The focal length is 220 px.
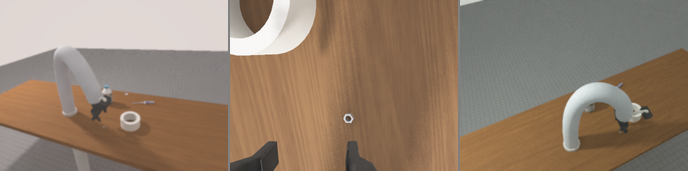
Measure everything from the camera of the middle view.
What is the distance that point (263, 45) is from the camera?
0.196m

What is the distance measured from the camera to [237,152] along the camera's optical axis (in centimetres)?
29.0

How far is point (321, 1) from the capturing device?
8.78 inches

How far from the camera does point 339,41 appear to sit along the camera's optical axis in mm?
224

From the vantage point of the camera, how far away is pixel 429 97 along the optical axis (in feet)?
0.670

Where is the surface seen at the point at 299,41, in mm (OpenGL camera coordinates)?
(-45, 45, -231)

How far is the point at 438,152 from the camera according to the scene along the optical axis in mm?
210

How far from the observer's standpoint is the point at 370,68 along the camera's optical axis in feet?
0.716

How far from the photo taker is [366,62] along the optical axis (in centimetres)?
21.9

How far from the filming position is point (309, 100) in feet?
0.807

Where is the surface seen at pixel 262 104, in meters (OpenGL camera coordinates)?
(-0.096, -0.023, -0.266)
